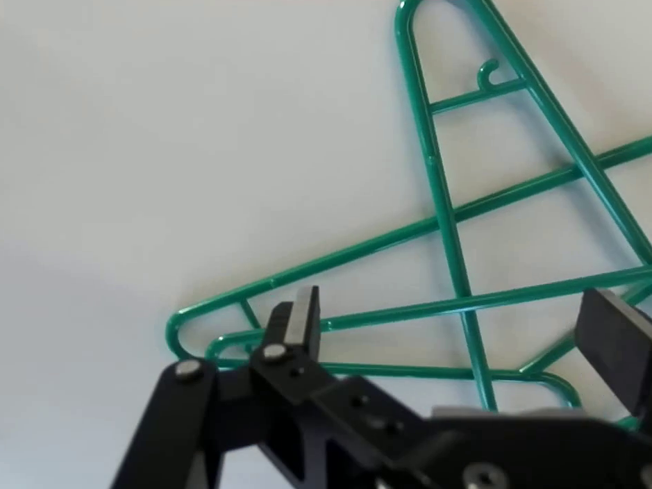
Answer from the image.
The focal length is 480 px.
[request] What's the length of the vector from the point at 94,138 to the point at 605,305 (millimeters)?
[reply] 275 millimeters
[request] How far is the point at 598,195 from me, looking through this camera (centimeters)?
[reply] 24.4 centimeters
